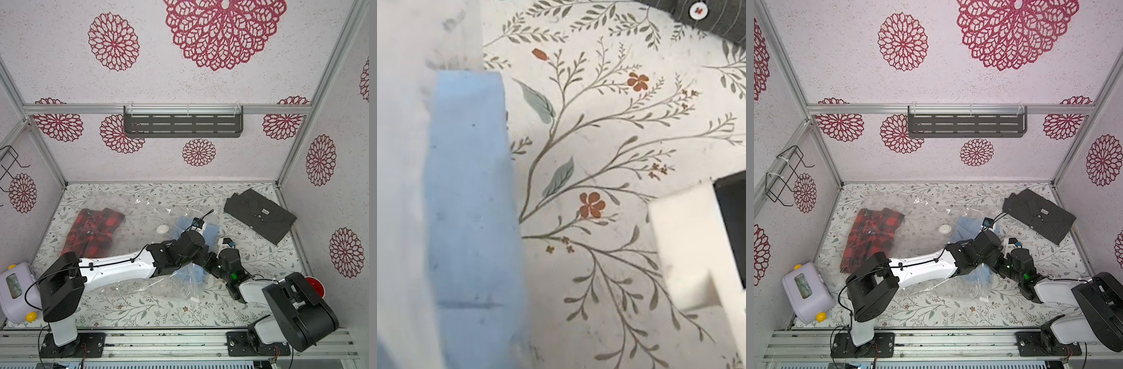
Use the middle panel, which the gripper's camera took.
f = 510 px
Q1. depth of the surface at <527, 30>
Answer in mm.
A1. 319 mm or so.

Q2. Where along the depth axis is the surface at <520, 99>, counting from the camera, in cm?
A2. 29.4 cm, roughly.

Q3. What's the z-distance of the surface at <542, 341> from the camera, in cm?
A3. Its depth is about 23.5 cm.

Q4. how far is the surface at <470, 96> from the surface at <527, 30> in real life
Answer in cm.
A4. Approximately 7.8 cm.

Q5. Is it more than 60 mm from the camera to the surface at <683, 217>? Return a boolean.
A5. True

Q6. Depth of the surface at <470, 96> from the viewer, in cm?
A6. It's about 26.1 cm away.

